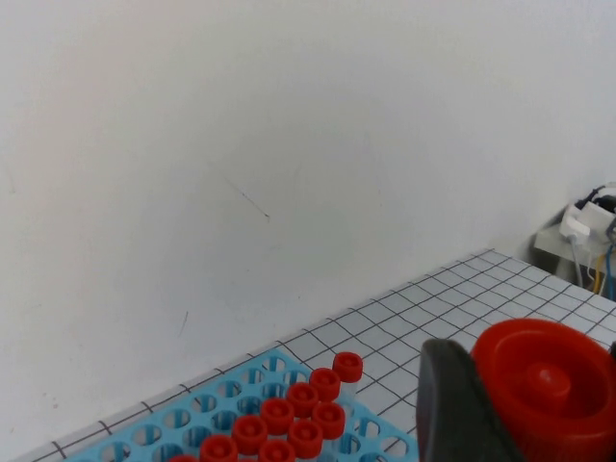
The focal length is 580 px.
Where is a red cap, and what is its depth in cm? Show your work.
Location: (304, 432)
Edges: (288, 439), (322, 439)
Span in pixels = 322 - 288 = 34 px
True span ≈ 2.9 cm
Depth = focal length * true span / span in pixels = 580 * 2.9 / 34 = 49.5 cm
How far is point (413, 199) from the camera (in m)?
0.87
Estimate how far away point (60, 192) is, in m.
0.50
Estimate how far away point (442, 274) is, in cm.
102.2
